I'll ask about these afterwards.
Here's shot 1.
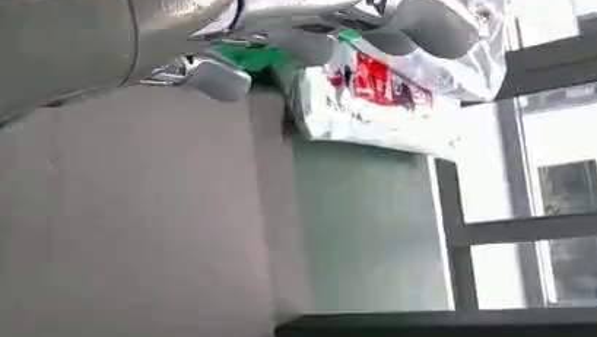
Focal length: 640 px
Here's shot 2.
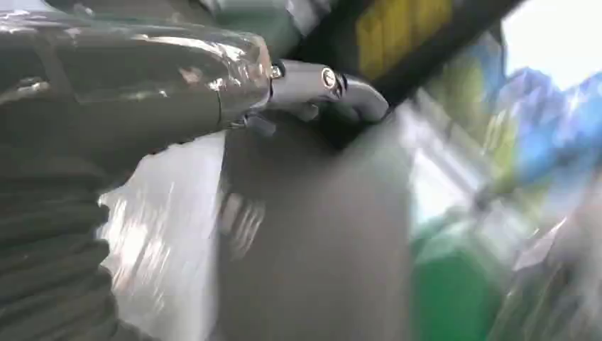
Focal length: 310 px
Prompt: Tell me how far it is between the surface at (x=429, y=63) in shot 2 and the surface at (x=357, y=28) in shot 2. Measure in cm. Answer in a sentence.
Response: distance from the surface at (x=429, y=63) in shot 2 to the surface at (x=357, y=28) in shot 2 is roughly 7.6 cm

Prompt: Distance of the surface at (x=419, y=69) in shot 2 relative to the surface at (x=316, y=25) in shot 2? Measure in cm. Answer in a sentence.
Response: Going straight from the surface at (x=316, y=25) in shot 2 to the surface at (x=419, y=69) in shot 2 covers 11.0 cm.

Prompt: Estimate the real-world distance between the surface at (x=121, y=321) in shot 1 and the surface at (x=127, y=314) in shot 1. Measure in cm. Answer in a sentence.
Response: Taking depth into account, the surface at (x=121, y=321) in shot 1 and the surface at (x=127, y=314) in shot 1 are 0.5 cm apart.

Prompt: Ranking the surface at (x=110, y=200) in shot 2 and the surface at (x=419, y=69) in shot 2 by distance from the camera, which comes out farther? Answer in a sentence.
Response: For the surface at (x=110, y=200) in shot 2 versus the surface at (x=419, y=69) in shot 2, the deeper object is the surface at (x=419, y=69) in shot 2.

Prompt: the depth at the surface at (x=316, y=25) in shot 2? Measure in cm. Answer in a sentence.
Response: The distance between the camera and the surface at (x=316, y=25) in shot 2 comes out to 30.6 cm.

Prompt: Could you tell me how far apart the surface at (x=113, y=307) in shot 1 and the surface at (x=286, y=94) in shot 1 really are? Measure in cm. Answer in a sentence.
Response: Measured in 3D, the distance from the surface at (x=113, y=307) in shot 1 to the surface at (x=286, y=94) in shot 1 is 20.2 cm.

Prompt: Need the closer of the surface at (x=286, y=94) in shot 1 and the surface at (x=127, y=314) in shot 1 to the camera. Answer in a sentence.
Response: The nearer to the camera, of the surface at (x=286, y=94) in shot 1 and the surface at (x=127, y=314) in shot 1, is the surface at (x=127, y=314) in shot 1.

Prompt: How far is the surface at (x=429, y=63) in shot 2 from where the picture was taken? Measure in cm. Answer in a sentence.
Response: From where the picture was taken, the surface at (x=429, y=63) in shot 2 is about 29.1 cm away.

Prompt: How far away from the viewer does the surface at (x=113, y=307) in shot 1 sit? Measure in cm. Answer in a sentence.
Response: The estimated depth of the surface at (x=113, y=307) in shot 1 from the camera is 27.6 cm.

